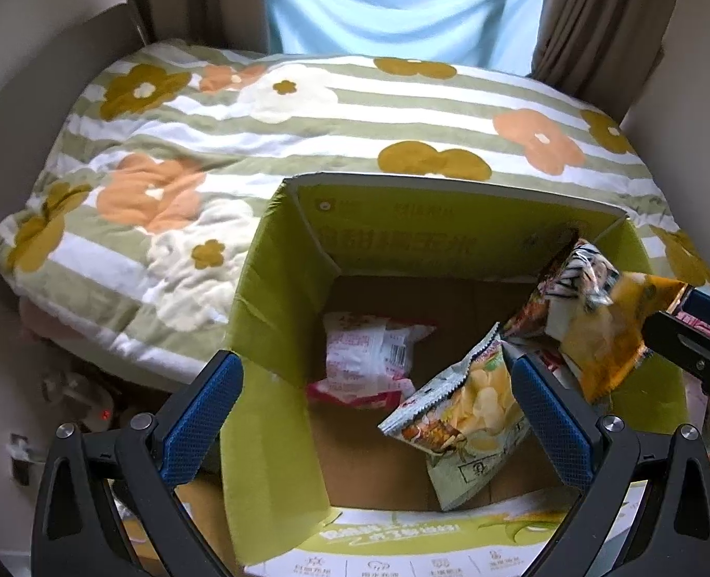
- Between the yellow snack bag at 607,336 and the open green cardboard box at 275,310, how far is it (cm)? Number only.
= 22.6
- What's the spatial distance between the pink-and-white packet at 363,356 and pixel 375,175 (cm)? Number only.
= 13.1
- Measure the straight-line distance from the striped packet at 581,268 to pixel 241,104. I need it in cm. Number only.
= 87.6
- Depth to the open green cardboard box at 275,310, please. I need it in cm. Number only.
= 21.4
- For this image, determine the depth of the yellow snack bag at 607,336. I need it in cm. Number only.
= 16.0
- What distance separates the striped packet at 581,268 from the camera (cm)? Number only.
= 18.8
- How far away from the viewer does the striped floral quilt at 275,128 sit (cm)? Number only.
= 70.6
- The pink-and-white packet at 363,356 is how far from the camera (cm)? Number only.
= 23.4
